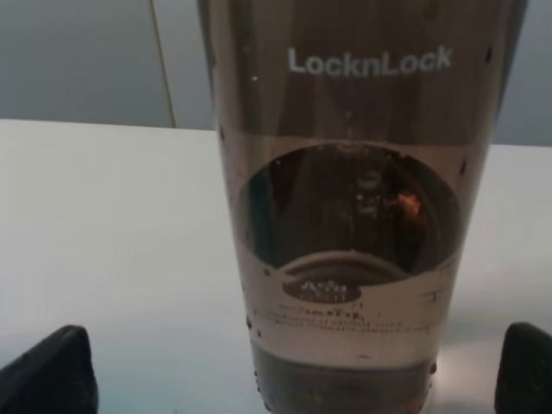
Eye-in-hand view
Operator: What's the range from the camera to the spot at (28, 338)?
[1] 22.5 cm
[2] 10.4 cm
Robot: [1] 22.5 cm
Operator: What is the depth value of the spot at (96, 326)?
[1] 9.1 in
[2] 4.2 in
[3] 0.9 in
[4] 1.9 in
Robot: [1] 9.1 in
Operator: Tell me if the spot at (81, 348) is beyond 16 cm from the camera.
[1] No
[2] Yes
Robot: [1] No
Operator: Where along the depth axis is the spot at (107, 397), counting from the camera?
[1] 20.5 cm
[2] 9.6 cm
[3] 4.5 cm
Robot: [1] 20.5 cm
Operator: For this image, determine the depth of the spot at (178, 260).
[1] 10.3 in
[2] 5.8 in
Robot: [1] 10.3 in
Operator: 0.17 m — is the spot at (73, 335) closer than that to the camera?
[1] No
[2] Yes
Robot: [2] Yes
